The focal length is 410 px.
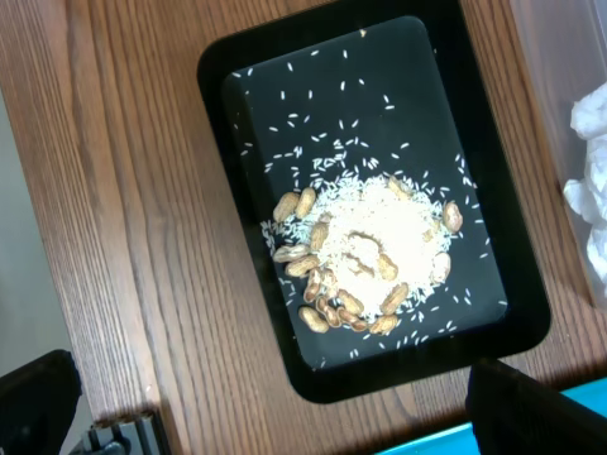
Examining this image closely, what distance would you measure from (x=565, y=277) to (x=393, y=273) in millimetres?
136

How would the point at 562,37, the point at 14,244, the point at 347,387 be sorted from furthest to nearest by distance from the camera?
1. the point at 14,244
2. the point at 347,387
3. the point at 562,37

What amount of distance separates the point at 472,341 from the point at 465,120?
0.169 m

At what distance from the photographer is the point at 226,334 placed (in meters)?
0.331

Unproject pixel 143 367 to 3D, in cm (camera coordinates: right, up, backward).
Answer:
(-13.3, -11.6, -33.1)

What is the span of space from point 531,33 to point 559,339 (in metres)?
0.233

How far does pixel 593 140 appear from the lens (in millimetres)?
287

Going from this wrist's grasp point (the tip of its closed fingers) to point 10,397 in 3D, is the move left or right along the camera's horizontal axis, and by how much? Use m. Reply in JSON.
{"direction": "left", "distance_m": 0.044}

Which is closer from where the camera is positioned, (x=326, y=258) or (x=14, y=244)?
(x=326, y=258)

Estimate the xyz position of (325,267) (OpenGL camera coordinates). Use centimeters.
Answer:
(1.6, -3.1, -32.1)

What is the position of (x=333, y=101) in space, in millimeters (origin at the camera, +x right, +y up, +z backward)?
(23, 98, -324)

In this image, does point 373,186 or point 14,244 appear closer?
point 373,186

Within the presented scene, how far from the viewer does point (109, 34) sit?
0.323 metres

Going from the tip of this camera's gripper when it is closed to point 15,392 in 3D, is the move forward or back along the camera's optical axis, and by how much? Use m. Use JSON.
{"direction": "back", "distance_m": 0.026}

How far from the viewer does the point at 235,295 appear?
1.084 feet

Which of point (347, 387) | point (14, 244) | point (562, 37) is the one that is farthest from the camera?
point (14, 244)

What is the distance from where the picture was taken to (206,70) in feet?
0.994

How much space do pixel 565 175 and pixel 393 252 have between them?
0.142 meters

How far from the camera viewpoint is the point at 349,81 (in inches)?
12.76

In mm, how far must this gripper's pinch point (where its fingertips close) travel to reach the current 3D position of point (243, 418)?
272

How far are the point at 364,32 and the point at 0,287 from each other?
1248 mm

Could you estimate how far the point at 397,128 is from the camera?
12.79 inches

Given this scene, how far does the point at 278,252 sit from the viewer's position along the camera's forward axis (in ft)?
1.060

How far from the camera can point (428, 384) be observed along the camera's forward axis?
333 millimetres

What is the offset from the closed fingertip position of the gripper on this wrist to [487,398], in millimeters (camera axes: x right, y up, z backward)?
(47, -3, 4)

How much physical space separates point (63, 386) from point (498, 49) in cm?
35.9

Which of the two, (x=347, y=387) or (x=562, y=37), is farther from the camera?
(x=347, y=387)
